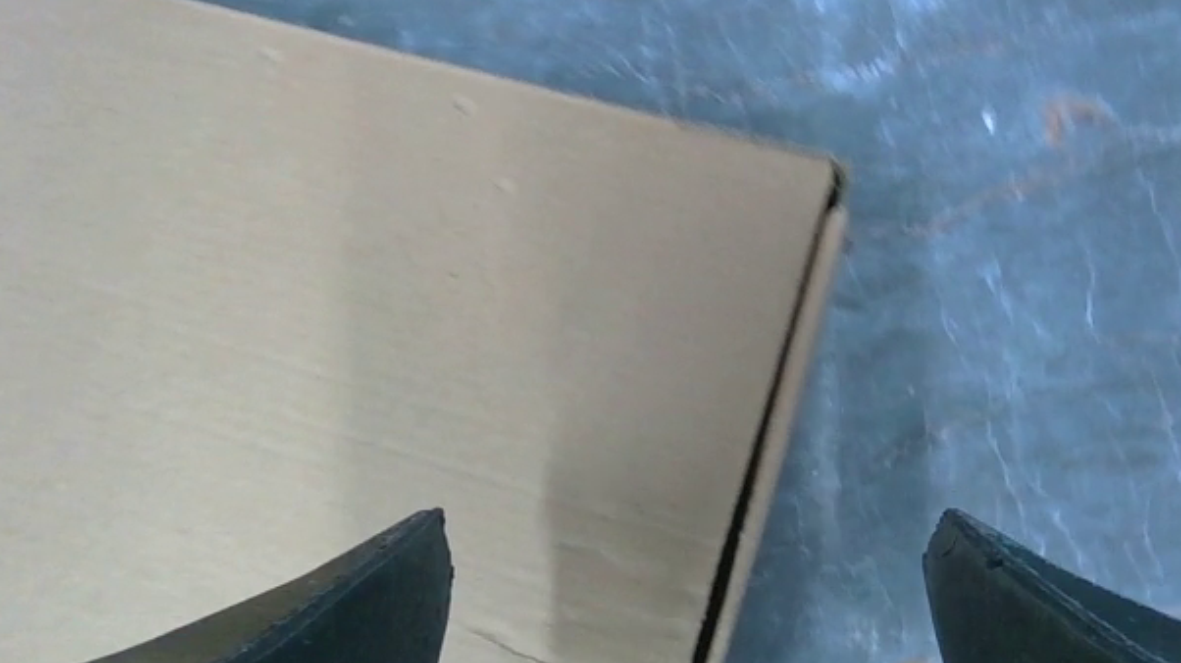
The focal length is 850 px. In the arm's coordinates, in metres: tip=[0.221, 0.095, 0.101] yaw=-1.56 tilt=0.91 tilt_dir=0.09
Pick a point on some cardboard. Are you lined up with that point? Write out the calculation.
Cardboard: at (310, 283)
Going straight down, the gripper lands at: (702, 514)
Offset right in the image ≈ -0.087 m
Offset up in the image ≈ 0.051 m
Image right, in the arm's axes = (cos(yaw), sin(yaw)) = (cos(-1.56), sin(-1.56)) = (0.011, -1.000)
Image up, in the arm's axes = (-sin(yaw), cos(yaw)) = (1.000, 0.011)
Move = offset right × image right + offset up × image up = -0.087 × (0.011, -1.000) + 0.051 × (1.000, 0.011) = (0.050, 0.088) m
Goal = tip + move = (0.221, 0.095) + (0.050, 0.088) = (0.271, 0.183) m
Distance to move = √(0.050² + 0.088²) = 0.101 m
Lined up (within 0.02 m)? 0.101 ≥ 0.02, so no
